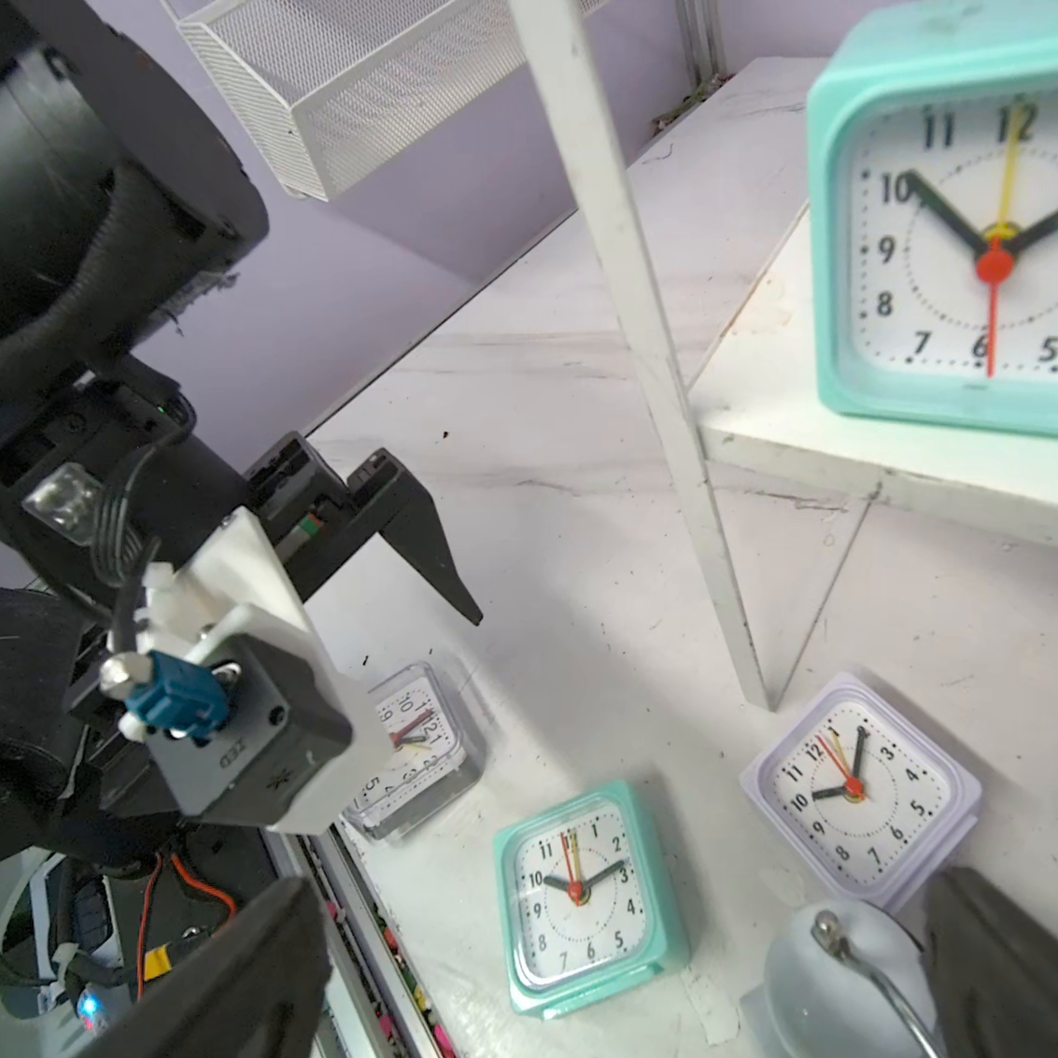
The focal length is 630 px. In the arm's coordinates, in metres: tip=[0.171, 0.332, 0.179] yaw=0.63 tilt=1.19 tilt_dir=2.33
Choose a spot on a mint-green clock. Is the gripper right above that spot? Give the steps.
Mint-green clock: pixel (586, 897)
Where the gripper would land: (769, 1026)
Error right in the picture ~ -0.058 m
Error up in the picture ~ 0.035 m
Picture right, in the arm's axes = (cos(yaw), sin(yaw)) = (cos(0.63), sin(0.63)) = (0.808, 0.589)
Picture up, in the arm's axes = (-sin(yaw), cos(yaw)) = (-0.589, 0.808)
Move = error right * picture right + error up * picture up = -0.058 * (0.808, 0.589) + 0.035 * (-0.589, 0.808) = (-0.067, -0.006) m
Goal = tip + move = (0.171, 0.332) + (-0.067, -0.006) = (0.104, 0.326) m
Length of the move = sqrt((-0.067)**2 + (-0.006)**2) = 0.067 m
Lined up (within 0.02 m)? 0.067 >= 0.02, so no
